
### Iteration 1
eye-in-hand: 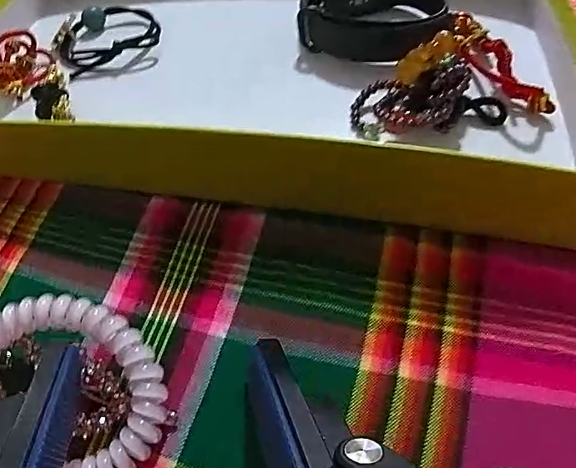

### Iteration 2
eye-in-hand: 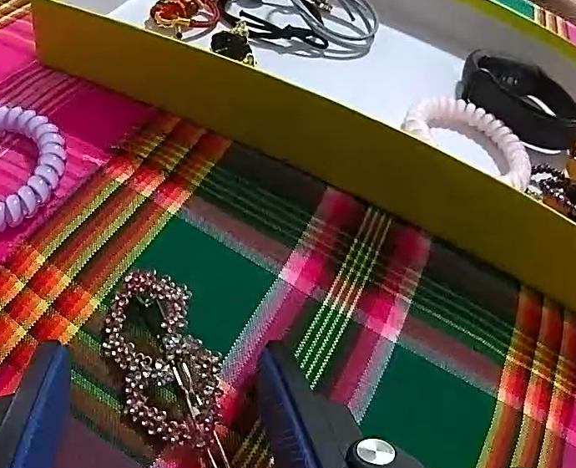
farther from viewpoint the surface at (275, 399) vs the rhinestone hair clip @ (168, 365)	rhinestone hair clip @ (168, 365)
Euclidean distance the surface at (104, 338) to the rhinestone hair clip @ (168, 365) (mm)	18
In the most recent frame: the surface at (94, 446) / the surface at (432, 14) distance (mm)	258
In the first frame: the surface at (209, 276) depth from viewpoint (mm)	149
